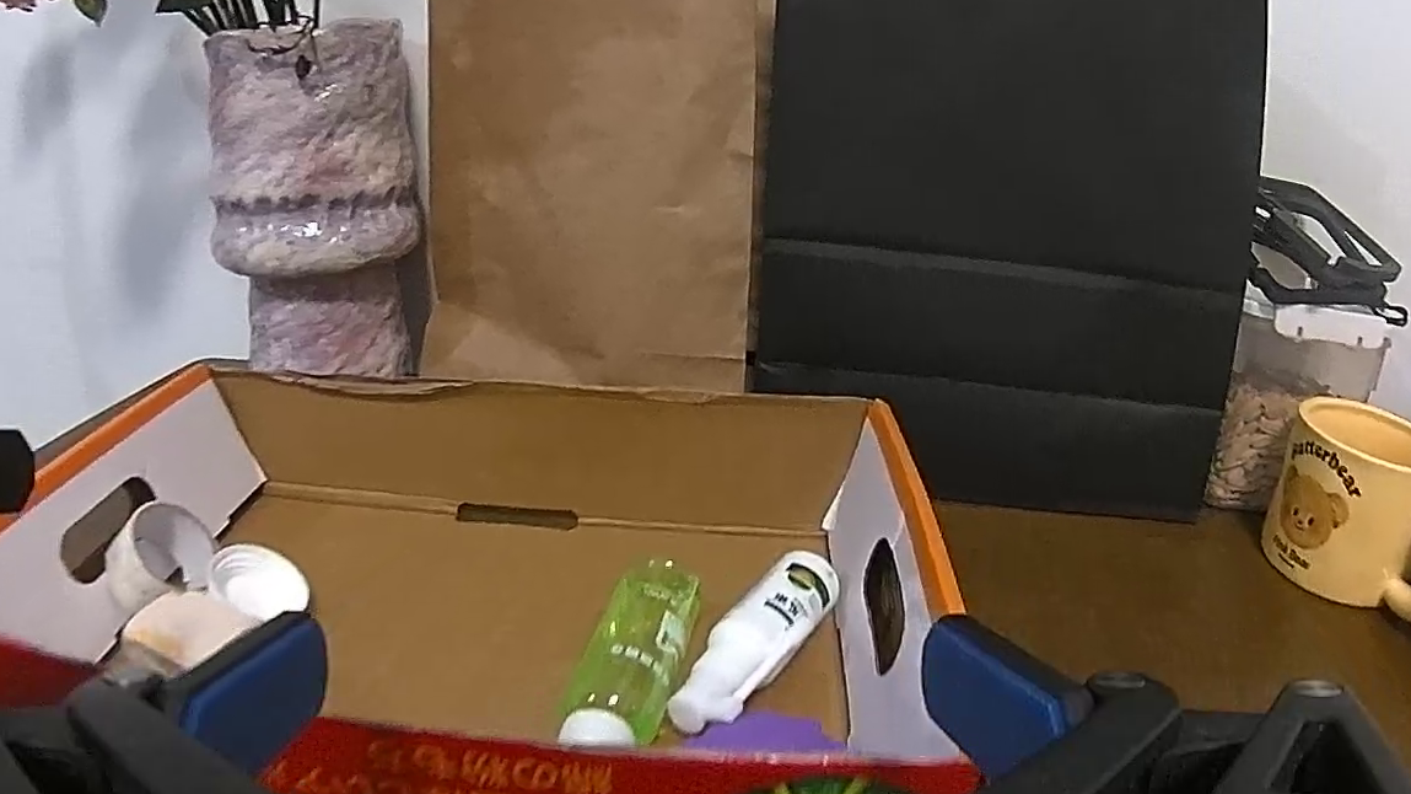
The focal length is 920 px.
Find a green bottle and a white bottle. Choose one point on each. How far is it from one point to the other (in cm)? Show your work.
Green bottle: pixel (641, 643), depth ~ 29.9 cm
White bottle: pixel (761, 637), depth ~ 30.6 cm
Offset across the image ~ 4.2 cm
Depth offset = 30.6 - 29.9 = 0.7 cm
Total distance = sqrt(offset across the image**2 + depth offset**2) = sqrt(4.2**2 + 0.7**2) = 4.3 cm
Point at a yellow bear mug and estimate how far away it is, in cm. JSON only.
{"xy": [1363, 520], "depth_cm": 32.7}
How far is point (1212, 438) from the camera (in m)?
0.411
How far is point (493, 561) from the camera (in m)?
0.402
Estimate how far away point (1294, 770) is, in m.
0.069
